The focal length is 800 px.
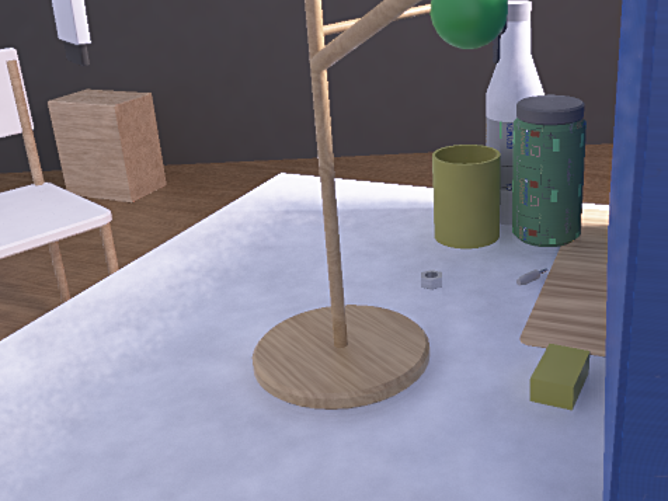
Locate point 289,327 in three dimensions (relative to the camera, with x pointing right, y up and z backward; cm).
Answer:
(-3.5, -6.3, -65.6)

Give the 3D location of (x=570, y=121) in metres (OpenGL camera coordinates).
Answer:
(0.225, 0.123, -0.738)

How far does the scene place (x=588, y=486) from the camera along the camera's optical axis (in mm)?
474

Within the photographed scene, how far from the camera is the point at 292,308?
0.717 metres

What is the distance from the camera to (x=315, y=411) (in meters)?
0.570

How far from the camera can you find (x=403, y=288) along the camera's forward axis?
735mm

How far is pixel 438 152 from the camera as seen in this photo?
0.817 metres

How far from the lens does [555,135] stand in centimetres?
73.9

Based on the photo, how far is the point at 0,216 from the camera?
2.162 m

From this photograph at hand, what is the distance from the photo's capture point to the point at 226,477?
0.513 m
